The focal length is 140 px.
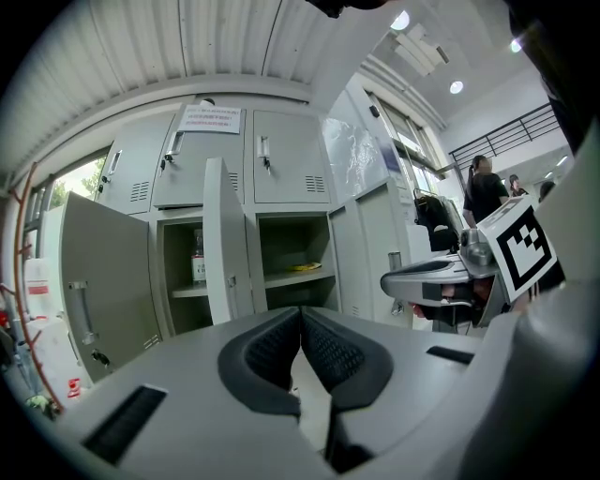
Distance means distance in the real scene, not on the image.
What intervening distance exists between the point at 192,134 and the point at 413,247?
985mm

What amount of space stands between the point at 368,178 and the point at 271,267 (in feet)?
2.288

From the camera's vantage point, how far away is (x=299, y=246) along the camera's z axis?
2.578 ft

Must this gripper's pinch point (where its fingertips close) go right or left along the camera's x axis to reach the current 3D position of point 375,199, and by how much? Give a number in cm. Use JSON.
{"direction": "right", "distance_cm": 17.4}

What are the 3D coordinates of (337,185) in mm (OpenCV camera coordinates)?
(159, -219, 561)

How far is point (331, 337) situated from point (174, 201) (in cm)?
46.2

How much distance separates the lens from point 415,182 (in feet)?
6.771

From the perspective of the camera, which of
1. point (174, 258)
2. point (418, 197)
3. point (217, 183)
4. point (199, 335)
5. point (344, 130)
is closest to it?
point (199, 335)

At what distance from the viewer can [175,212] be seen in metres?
0.330

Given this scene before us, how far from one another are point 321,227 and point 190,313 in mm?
614

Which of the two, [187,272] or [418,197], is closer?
[187,272]

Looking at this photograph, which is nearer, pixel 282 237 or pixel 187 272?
pixel 187 272

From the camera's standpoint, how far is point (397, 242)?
261 mm

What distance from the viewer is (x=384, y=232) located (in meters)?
0.292

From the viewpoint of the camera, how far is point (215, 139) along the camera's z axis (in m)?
0.380

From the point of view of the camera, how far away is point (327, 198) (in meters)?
0.496

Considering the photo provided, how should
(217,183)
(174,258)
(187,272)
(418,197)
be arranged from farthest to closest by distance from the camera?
(418,197)
(187,272)
(174,258)
(217,183)

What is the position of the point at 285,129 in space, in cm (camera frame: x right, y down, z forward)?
(-5.3, -43.0, 48.6)

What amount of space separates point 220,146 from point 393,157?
192.1 cm

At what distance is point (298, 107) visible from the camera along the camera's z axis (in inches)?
45.13

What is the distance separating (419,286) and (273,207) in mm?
397

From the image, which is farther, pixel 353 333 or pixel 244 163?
pixel 244 163

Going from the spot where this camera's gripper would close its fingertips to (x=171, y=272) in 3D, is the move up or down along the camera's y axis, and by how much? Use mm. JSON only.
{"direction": "down", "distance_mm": 54}

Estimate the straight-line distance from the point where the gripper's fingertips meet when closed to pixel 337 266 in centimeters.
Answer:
38.4

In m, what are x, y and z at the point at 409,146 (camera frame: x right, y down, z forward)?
(2.417, -1.996, 2.330)

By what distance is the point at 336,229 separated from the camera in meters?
0.474

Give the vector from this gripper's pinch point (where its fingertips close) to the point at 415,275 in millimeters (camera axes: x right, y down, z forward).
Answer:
(120, -12, 18)
